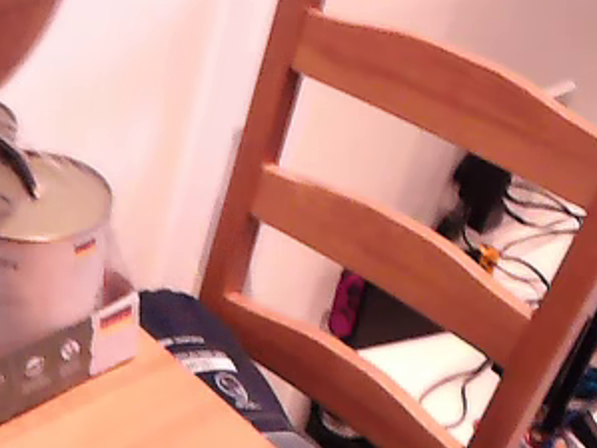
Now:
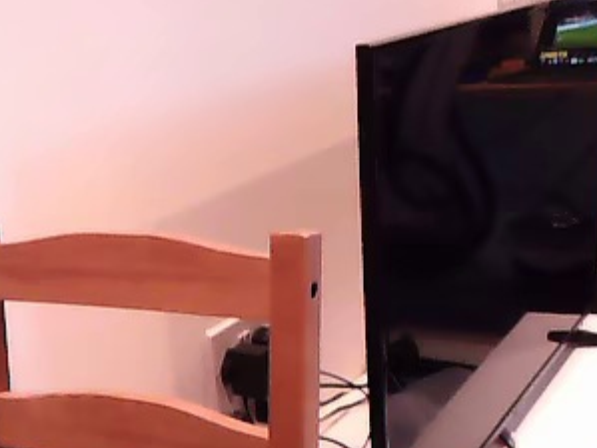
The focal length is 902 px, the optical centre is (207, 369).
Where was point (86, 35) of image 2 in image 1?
out of view
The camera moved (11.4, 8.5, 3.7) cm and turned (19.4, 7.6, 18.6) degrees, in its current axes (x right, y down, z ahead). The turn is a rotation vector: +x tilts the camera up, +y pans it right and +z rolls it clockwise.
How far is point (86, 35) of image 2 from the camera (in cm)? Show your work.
Match in image 1: out of view, so can't triangulate
Depth by eye ≈ 92.6 cm
